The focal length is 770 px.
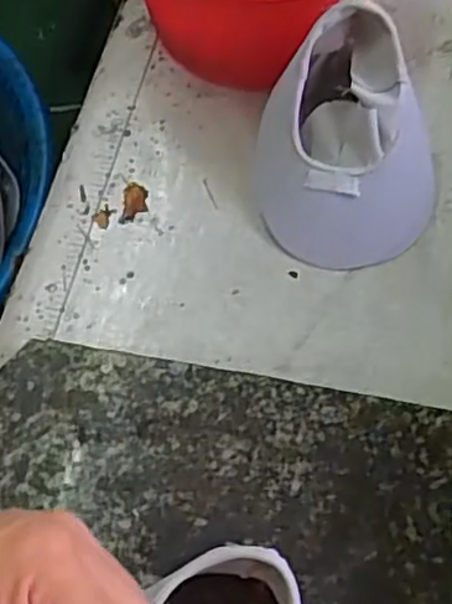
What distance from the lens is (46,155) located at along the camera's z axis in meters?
0.744

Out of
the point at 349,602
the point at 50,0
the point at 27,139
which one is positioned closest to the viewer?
the point at 349,602

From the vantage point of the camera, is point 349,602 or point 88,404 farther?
point 88,404

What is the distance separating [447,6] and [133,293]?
347 mm

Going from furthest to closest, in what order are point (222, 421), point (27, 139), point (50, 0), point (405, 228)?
point (50, 0), point (27, 139), point (405, 228), point (222, 421)

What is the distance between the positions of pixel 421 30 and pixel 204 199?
227 mm

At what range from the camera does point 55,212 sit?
53.6 centimetres

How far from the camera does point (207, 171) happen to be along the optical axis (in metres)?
0.546

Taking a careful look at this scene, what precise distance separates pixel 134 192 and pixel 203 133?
7.0cm

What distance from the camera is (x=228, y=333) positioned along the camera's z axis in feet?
1.606

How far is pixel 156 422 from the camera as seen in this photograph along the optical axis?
1.464ft

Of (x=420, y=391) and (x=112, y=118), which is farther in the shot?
(x=112, y=118)

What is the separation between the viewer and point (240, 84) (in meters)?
0.578

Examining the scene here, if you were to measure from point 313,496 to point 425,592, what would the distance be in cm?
7.4

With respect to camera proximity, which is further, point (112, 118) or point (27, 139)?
point (27, 139)

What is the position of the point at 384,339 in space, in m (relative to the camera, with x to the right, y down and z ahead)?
(0.099, 0.023, 0.485)

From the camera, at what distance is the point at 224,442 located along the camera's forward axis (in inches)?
17.29

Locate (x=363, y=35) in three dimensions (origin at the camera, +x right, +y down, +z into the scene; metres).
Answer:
(0.091, -0.177, 0.514)

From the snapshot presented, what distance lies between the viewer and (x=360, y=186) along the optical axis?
0.493 metres

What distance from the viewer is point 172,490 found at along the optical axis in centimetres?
42.7

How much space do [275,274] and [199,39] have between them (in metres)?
0.180

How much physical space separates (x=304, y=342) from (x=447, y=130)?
0.198 metres

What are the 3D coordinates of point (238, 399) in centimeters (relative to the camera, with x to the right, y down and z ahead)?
(0.7, 5.7, 45.0)
